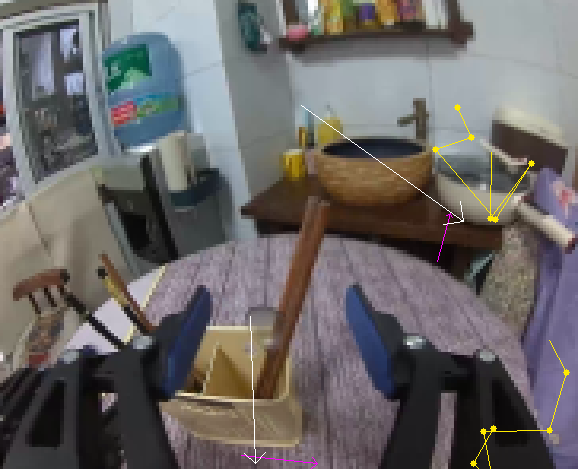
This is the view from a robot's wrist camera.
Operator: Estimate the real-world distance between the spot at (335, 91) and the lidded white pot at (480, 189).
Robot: 714 millimetres.
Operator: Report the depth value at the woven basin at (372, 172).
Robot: 631 millimetres.
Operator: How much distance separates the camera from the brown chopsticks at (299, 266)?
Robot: 194 millimetres.
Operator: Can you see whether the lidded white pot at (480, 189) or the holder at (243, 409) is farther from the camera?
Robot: The lidded white pot.
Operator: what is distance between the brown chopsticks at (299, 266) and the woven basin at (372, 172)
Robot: 513 millimetres.
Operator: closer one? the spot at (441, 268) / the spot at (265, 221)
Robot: The spot at (441, 268).
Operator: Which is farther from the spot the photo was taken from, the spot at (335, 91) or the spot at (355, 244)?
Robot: The spot at (335, 91).
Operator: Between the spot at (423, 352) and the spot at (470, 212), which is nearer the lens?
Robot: The spot at (423, 352).
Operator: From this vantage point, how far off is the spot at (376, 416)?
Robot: 249 millimetres.
